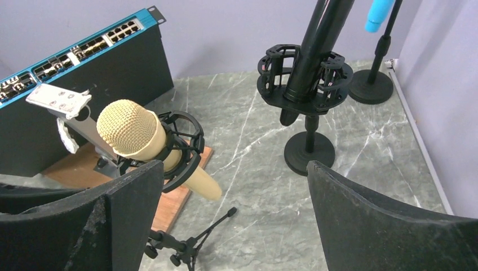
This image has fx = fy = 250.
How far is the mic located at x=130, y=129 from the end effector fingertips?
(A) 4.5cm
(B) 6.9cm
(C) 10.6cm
C

